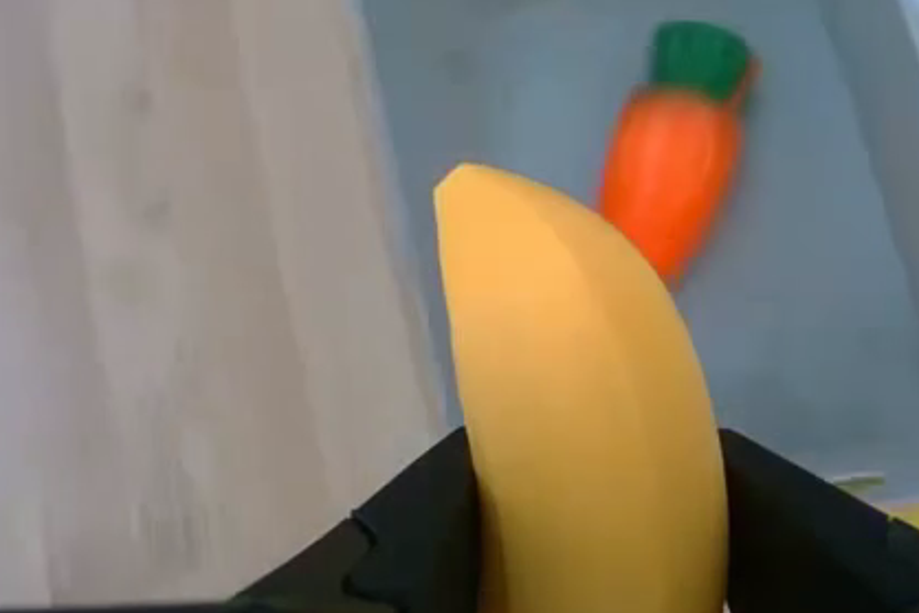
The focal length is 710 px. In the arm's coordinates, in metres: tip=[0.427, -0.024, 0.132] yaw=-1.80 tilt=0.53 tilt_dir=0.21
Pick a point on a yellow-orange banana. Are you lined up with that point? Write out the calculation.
Yellow-orange banana: at (579, 427)
Spot straight below the gripper: (605, 467)
Gap right in the image ≈ 0.003 m
Gap up in the image ≈ 0.006 m
Image right, in the arm's axes = (cos(yaw), sin(yaw)) = (cos(-1.80), sin(-1.80)) = (-0.227, -0.974)
Image up, in the arm's axes = (-sin(yaw), cos(yaw)) = (0.974, -0.227)
Move = gap right · image right + gap up · image up = 0.003 · (-0.227, -0.974) + 0.006 · (0.974, -0.227) = (0.005, -0.004) m
Goal = tip + move = (0.427, -0.024) + (0.005, -0.004) = (0.432, -0.028) m
Distance to move = √(0.005² + (-0.004)²) = 0.006 m
Lined up (within 0.02 m)? 0.006 < 0.02, so yes
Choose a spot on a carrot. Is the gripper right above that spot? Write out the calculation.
Carrot: at (673, 152)
Spot straight below the gripper: (605, 467)
Gap right in the image ≈ 0.007 m
Gap up in the image ≈ 0.084 m
Image right, in the arm's axes = (cos(yaw), sin(yaw)) = (cos(-1.80), sin(-1.80)) = (-0.227, -0.974)
Image up, in the arm's axes = (-sin(yaw), cos(yaw)) = (0.974, -0.227)
Move = gap right · image right + gap up · image up = 0.007 · (-0.227, -0.974) + 0.084 · (0.974, -0.227) = (0.080, -0.026) m
Goal = tip + move = (0.427, -0.024) + (0.080, -0.026) = (0.507, -0.050) m
Distance to move = √(0.080² + (-0.026)²) = 0.084 m
Lined up (within 0.02 m)? 0.084 ≥ 0.02, so no
